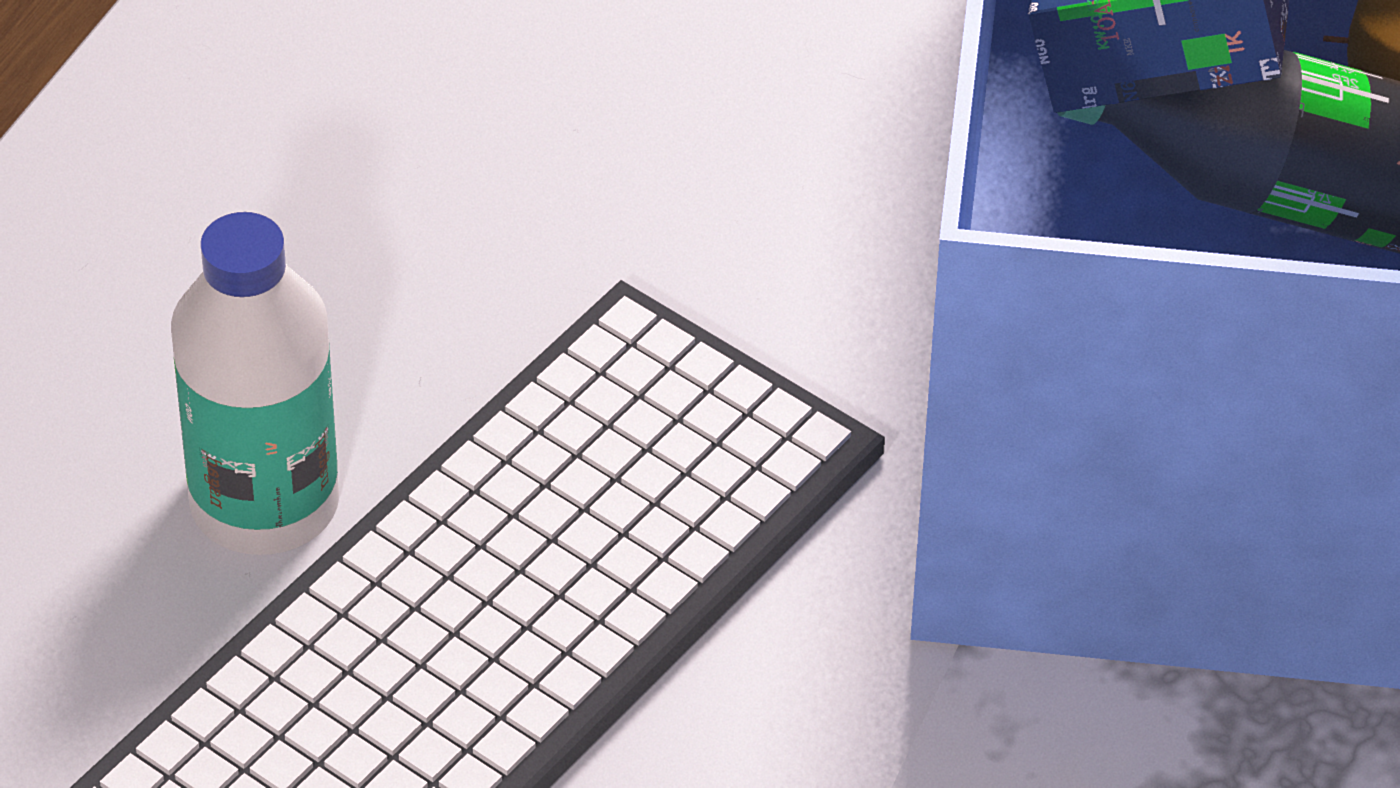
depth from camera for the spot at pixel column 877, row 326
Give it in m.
I'd estimate 1.92 m.

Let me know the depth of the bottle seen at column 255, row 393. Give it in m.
Maybe 1.77 m.

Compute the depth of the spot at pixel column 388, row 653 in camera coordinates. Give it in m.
About 1.79 m from the camera.

